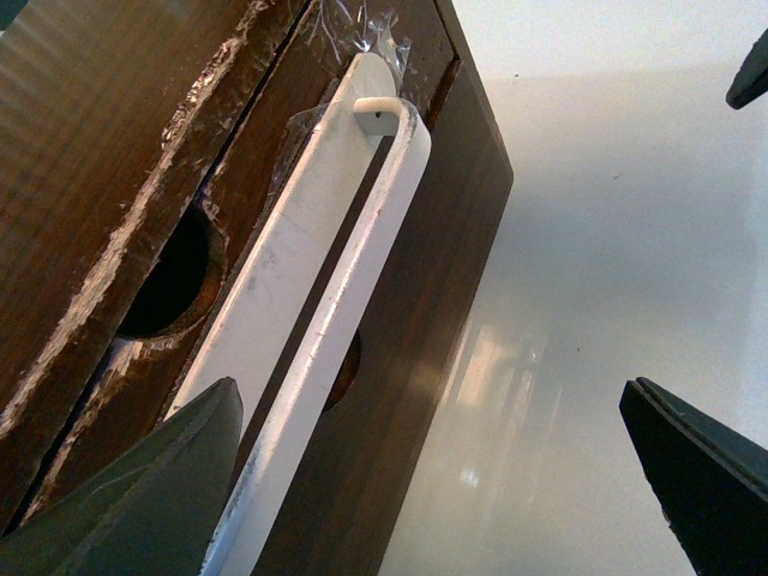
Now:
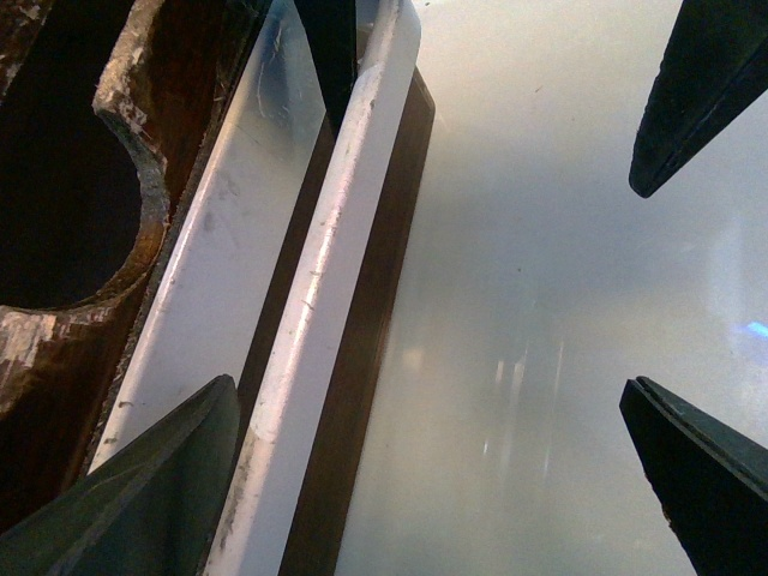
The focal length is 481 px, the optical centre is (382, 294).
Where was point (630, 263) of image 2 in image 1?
[661, 360]
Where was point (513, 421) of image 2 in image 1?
[527, 497]
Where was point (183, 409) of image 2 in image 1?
on the gripper
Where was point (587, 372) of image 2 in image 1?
[606, 461]
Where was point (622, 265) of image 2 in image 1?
[652, 361]
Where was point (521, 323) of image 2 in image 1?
[547, 401]
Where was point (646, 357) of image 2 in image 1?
hidden
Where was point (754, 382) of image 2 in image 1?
out of view
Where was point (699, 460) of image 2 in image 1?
on the gripper
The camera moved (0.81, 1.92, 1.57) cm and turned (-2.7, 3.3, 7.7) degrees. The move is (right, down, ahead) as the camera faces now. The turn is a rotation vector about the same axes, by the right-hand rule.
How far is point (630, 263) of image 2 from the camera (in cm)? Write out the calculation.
Same point in image 1: (661, 360)
Lens distortion: small
Corrected for the turn = (661, 360) rotated by (2.7, -3.3, -7.7) degrees = (629, 301)
Shift in y = 301 - 263 = 38 px
Pixels from centre = 301 - 294 = 7 px
Depth = (focal length × move down - pixels from centre × move ahead) / shift = (481 × 1.92 - 7 × 1.57) / 38 = (923.52 - 10.99) / 38 = 912.53 / 38 = 24.0 cm
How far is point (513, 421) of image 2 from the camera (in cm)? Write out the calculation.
Same point in image 1: (527, 497)
Lens distortion: small
Corrected for the turn = (527, 497) rotated by (2.7, -3.3, -7.7) degrees = (518, 449)
Shift in y = 449 - 421 = 28 px
Pixels from centre = 449 - 294 = 155 px
Depth = (focal length × move down - pixels from centre × move ahead) / shift = (481 × 1.92 - 155 × 1.57) / 28 = (923.52 - 243.35) / 28 = 680.17 / 28 = 24.3 cm
